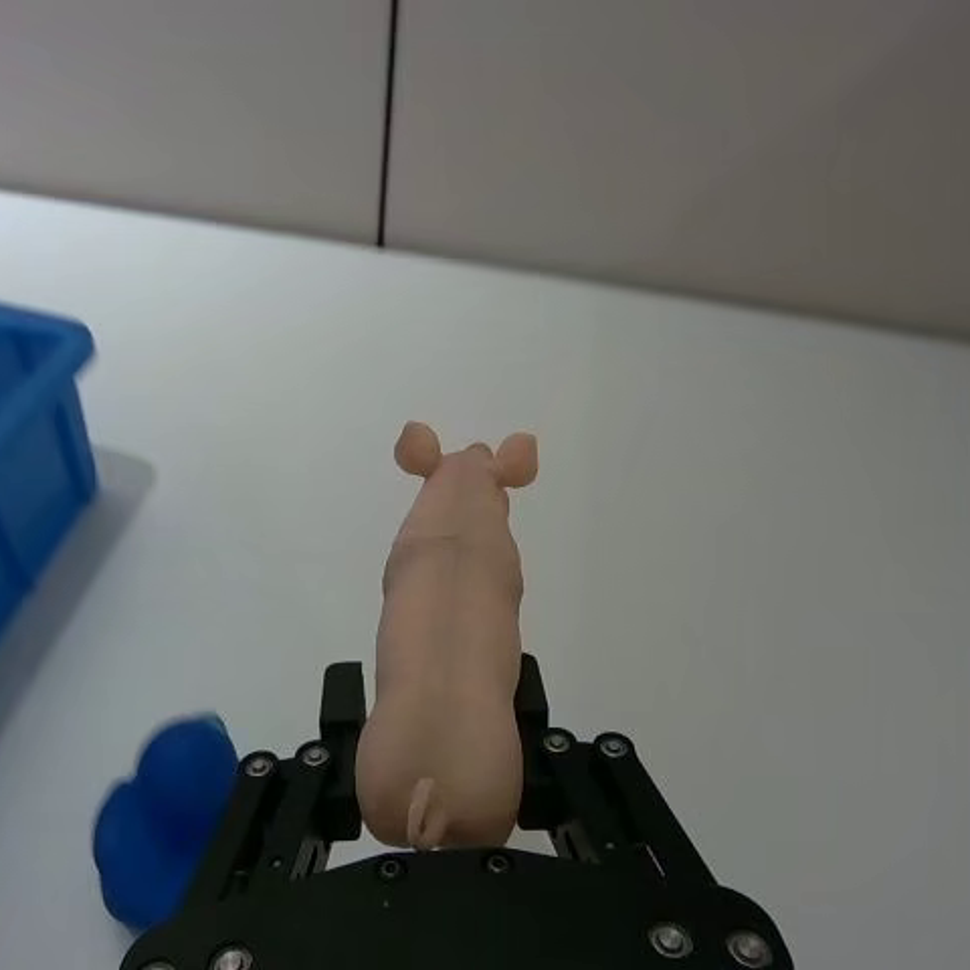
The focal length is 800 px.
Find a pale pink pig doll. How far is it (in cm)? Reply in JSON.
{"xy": [439, 756], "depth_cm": 13.7}
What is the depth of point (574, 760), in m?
0.144
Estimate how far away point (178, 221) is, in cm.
49.8
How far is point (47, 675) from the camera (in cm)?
26.1
